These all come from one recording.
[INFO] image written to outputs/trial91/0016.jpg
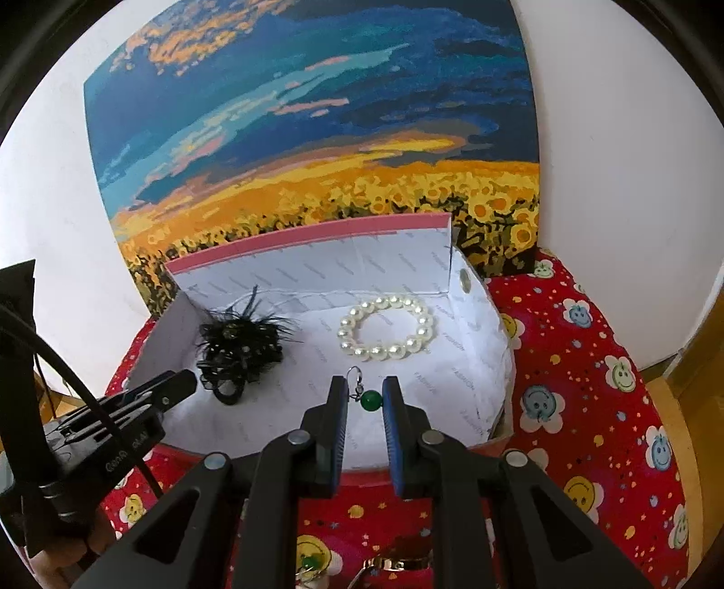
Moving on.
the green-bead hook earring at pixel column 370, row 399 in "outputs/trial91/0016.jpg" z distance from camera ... 0.116 meters
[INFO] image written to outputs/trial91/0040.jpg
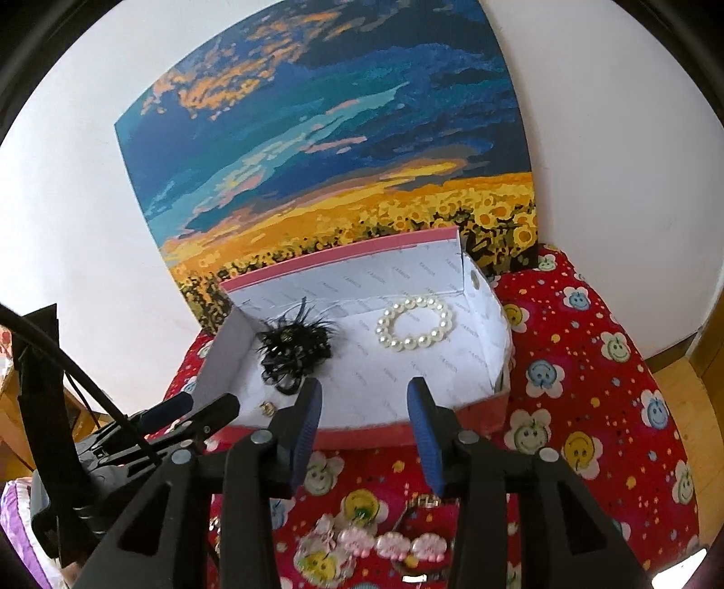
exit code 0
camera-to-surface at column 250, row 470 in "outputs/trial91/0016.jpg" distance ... 0.065 meters
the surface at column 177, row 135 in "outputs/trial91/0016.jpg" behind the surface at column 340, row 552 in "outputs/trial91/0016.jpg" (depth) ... 0.071 meters
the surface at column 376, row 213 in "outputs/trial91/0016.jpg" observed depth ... 0.234 meters
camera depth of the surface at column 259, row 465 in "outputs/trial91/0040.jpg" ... 0.065 meters
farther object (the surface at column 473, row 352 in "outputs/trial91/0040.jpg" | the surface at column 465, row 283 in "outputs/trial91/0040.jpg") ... the surface at column 465, row 283 in "outputs/trial91/0040.jpg"
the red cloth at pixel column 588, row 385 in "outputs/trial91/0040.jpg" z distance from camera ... 0.163 meters
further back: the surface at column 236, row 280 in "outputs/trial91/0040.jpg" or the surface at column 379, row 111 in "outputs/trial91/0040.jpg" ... the surface at column 236, row 280 in "outputs/trial91/0040.jpg"
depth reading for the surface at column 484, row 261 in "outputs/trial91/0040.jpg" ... 0.295 meters
